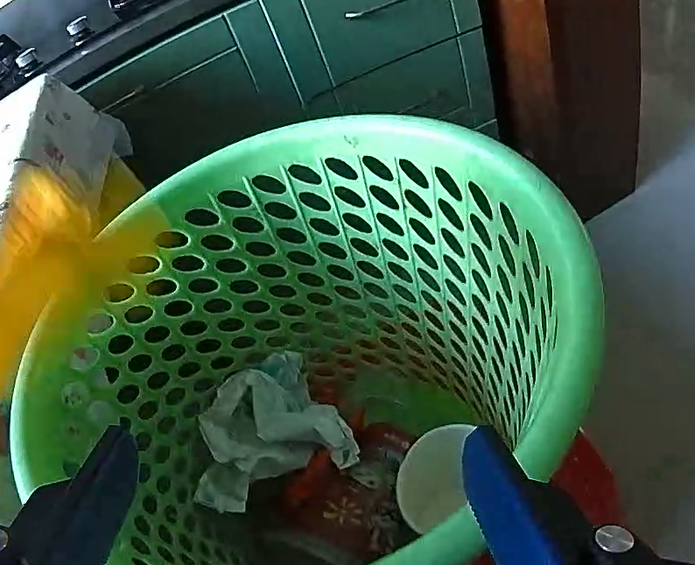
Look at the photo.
1. Tell me whether point <378, 179> is closer to the camera than point <339, 342>. Write 1 for yes and 0 for no.
1
2. Of point <490, 89> and point <383, 133>, which lies nearer to the camera?
point <383, 133>
3. Which is at a greater distance from the camera, point <296, 115> or point <409, 346>?
point <296, 115>
